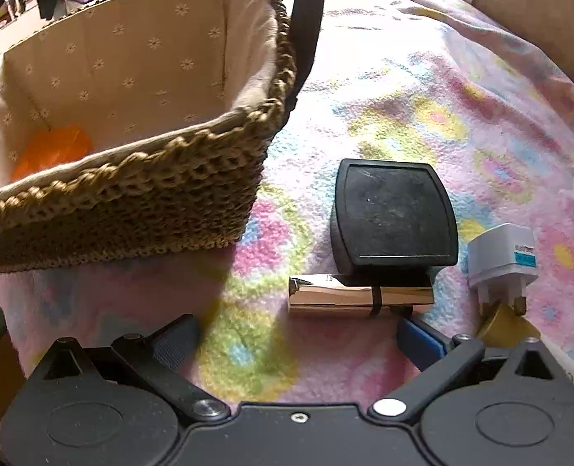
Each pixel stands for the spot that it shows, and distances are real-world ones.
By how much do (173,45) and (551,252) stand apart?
0.993 ft

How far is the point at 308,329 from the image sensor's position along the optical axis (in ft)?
0.45

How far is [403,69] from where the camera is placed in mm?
242

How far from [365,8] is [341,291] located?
43.1 cm

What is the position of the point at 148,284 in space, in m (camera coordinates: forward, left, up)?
(0.148, 0.073, -0.026)

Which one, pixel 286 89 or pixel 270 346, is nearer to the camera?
pixel 286 89

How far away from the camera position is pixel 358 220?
0.14m

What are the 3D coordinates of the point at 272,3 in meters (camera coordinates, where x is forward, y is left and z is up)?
(0.118, 0.009, 0.111)

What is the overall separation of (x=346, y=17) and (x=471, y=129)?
24.4 centimetres

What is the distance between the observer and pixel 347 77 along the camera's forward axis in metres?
0.24

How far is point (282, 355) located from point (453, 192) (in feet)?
0.48

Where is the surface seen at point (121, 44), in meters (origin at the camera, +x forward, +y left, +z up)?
(0.167, 0.121, 0.137)

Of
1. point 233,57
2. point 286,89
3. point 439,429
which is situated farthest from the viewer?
point 233,57

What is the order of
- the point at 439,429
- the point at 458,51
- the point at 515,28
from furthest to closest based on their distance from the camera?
the point at 515,28
the point at 458,51
the point at 439,429

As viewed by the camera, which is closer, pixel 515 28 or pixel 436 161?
pixel 436 161

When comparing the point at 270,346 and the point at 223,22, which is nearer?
the point at 270,346

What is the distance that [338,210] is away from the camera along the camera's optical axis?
0.14 meters

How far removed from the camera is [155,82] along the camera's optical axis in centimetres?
19.3

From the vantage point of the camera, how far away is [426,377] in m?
0.07

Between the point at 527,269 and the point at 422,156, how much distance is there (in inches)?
4.36

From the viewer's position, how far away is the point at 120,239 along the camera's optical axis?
118 millimetres

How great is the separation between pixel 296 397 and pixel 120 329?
9.5cm

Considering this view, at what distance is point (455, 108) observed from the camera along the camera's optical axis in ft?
0.75
